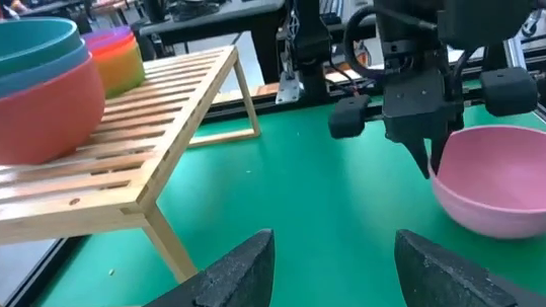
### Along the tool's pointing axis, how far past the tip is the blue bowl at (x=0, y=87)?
Around 15.3 cm.

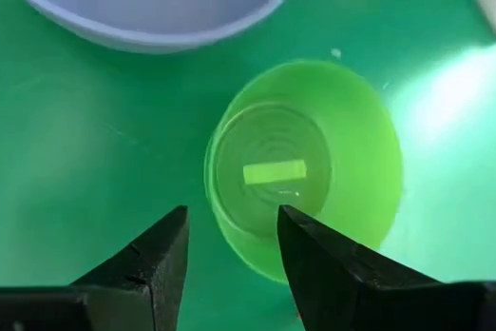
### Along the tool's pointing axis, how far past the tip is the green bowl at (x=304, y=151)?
Around 8.9 cm.

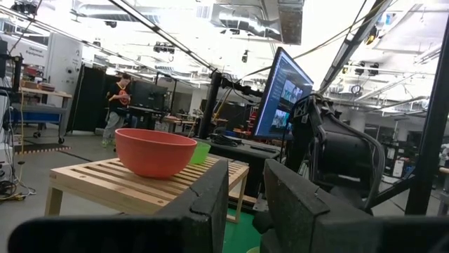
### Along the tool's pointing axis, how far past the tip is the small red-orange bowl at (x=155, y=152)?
Around 22.9 cm.

